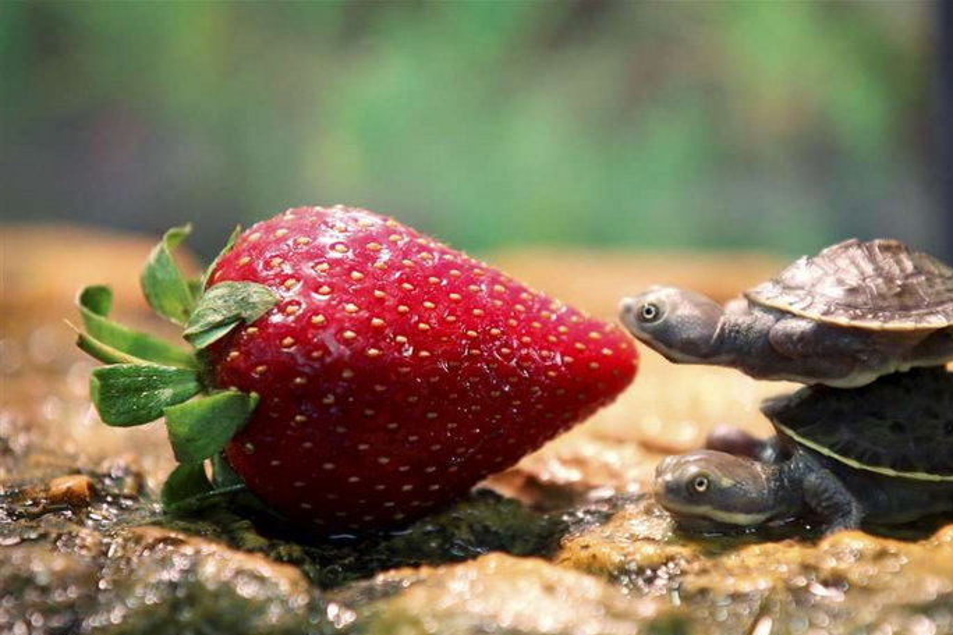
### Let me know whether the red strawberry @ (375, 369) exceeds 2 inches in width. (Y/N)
N

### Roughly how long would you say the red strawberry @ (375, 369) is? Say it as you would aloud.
two inches

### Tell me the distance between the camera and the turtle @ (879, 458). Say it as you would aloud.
six inches

